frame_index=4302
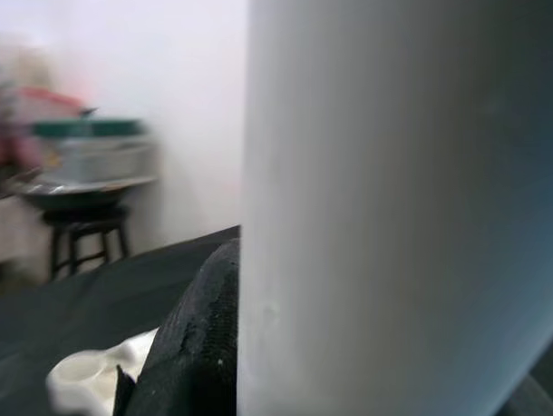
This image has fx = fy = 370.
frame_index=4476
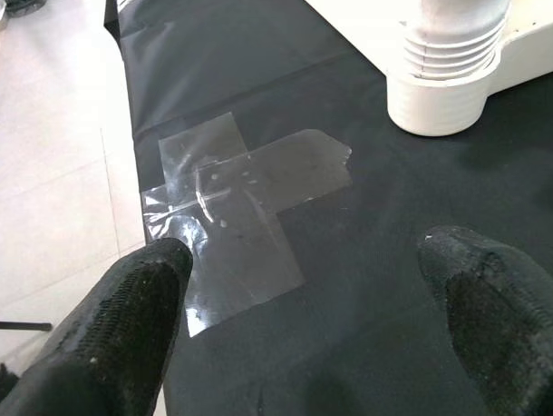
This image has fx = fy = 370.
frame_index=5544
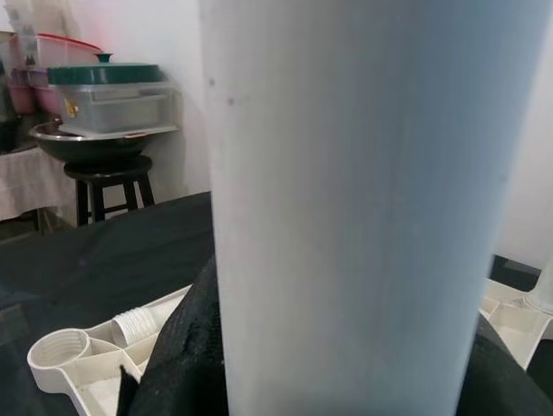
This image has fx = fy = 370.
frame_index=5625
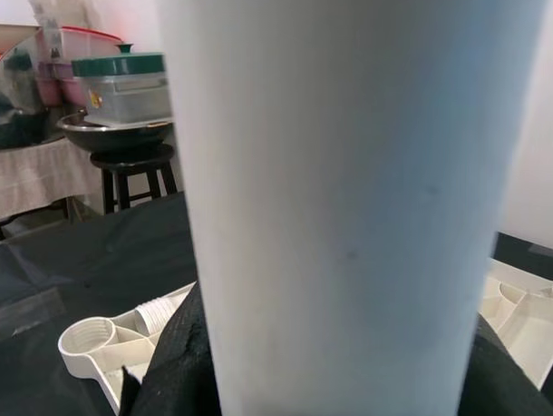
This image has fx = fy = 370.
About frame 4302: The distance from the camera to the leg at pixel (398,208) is 6.1 cm.
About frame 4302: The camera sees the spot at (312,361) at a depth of 7.0 cm.
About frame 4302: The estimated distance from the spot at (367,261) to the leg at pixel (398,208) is 1.1 cm.
